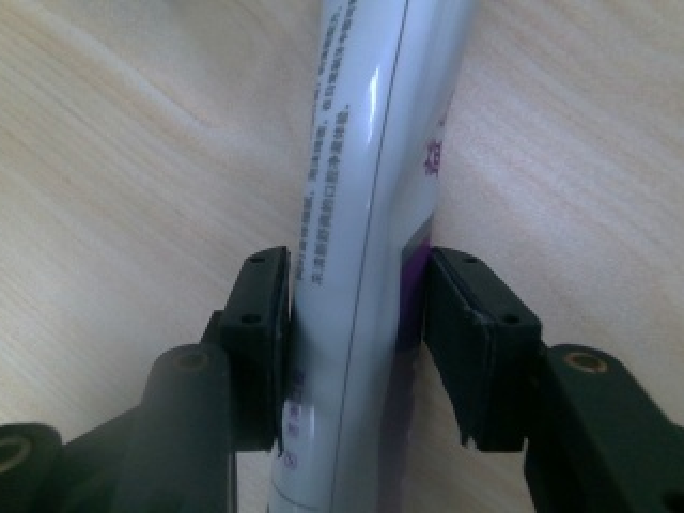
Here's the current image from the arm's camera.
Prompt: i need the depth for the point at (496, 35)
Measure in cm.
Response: About 10.6 cm.

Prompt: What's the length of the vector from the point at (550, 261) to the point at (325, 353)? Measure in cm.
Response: About 6.0 cm.

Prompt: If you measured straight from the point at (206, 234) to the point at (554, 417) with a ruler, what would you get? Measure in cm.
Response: About 8.8 cm.

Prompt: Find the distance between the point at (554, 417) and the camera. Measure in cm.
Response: About 6.3 cm.

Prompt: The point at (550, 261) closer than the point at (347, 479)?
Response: No.

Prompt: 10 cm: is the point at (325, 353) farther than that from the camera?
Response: No.

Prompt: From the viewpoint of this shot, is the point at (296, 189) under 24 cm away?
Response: Yes.

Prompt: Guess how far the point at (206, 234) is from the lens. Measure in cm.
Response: About 11.8 cm.

